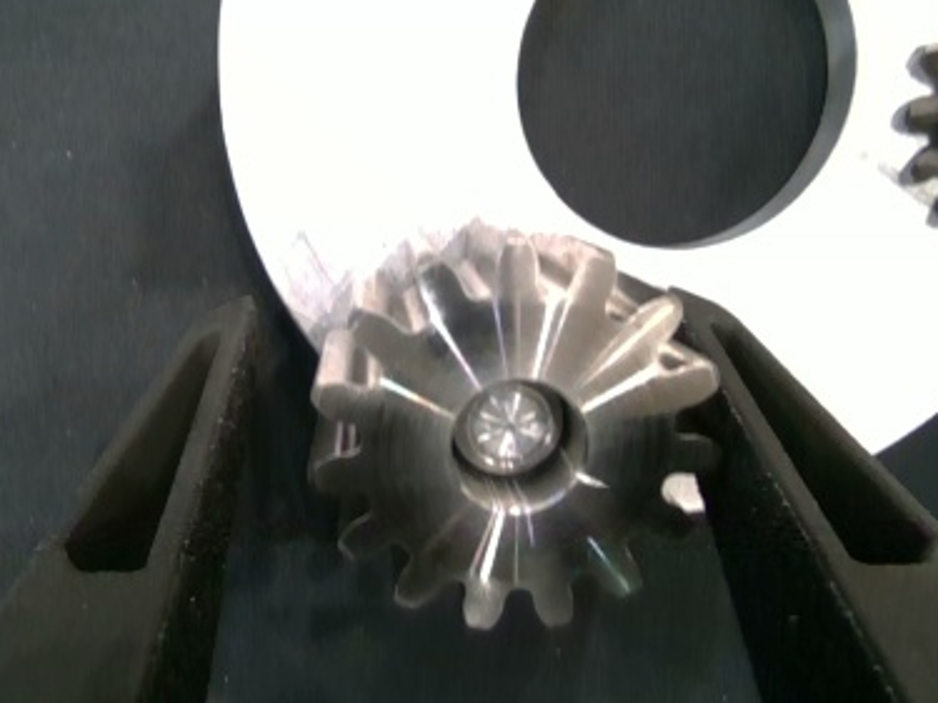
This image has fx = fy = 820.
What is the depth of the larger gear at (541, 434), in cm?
9.9
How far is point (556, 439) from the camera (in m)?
0.100
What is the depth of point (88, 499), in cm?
8.5
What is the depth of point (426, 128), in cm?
11.8
